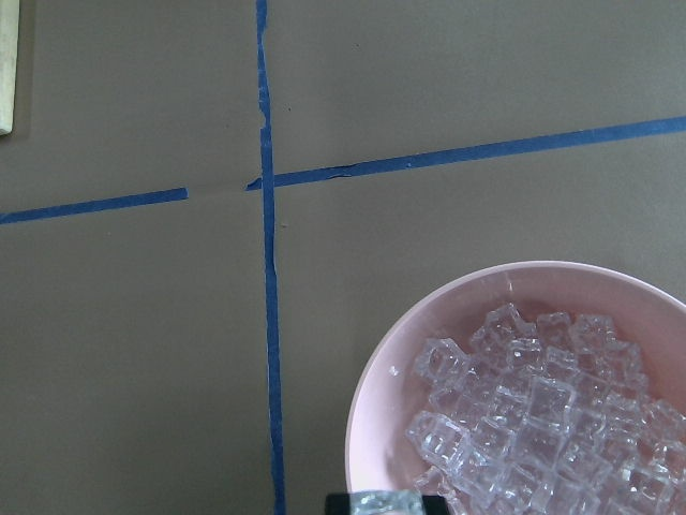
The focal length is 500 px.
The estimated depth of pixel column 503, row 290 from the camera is 28 cm.
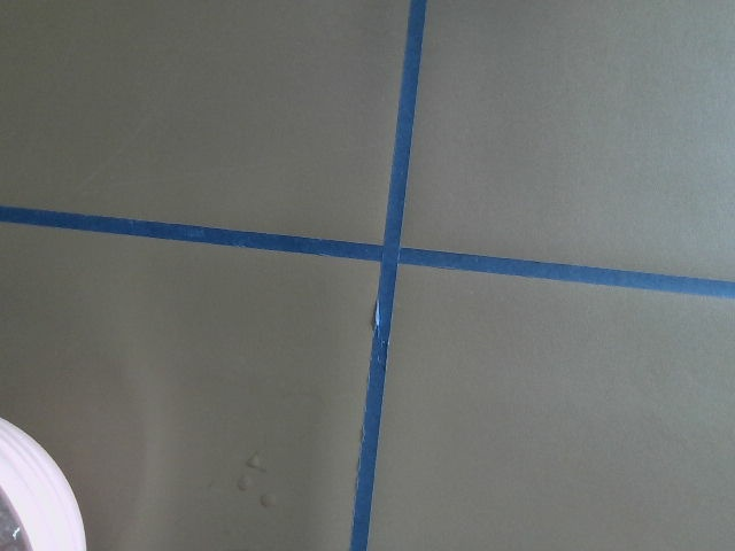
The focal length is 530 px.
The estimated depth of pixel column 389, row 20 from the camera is 33 cm.
